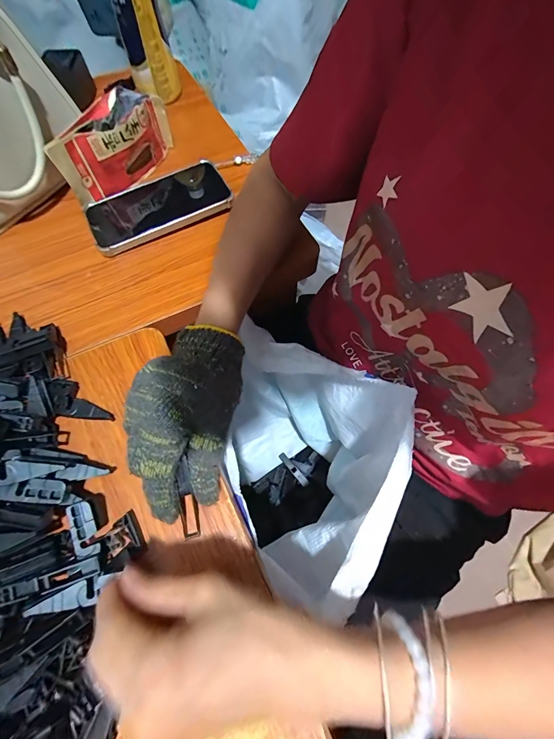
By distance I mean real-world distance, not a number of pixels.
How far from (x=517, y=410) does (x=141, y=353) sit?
12.20 inches

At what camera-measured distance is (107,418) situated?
0.29 meters

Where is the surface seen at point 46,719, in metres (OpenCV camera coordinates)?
(-0.142, 0.216, 0.202)

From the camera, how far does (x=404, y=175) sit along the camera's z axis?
0.655ft

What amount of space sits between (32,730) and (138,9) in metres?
0.69

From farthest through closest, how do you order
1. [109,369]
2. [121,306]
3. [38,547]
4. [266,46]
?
[266,46] > [121,306] > [109,369] > [38,547]

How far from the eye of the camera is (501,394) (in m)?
0.20

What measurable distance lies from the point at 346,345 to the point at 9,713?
36.8cm

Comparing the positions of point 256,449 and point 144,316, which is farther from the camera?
point 256,449

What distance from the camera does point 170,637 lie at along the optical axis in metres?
0.15

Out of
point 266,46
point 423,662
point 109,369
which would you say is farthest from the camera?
point 266,46

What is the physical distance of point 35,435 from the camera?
266mm

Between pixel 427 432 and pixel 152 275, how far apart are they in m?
0.33

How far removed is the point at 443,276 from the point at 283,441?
1.339ft

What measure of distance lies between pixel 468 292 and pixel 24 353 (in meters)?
0.35

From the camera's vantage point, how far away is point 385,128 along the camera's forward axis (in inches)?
7.85

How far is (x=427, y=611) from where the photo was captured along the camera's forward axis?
0.20 meters

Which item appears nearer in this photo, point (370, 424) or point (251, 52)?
point (370, 424)

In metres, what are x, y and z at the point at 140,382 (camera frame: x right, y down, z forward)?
(-0.112, 0.011, 0.269)

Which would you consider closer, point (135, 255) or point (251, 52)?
point (135, 255)

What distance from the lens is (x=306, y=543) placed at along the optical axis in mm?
319

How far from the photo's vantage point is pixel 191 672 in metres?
0.14

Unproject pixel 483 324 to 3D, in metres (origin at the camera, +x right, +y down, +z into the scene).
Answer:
(0.117, -0.026, 0.186)
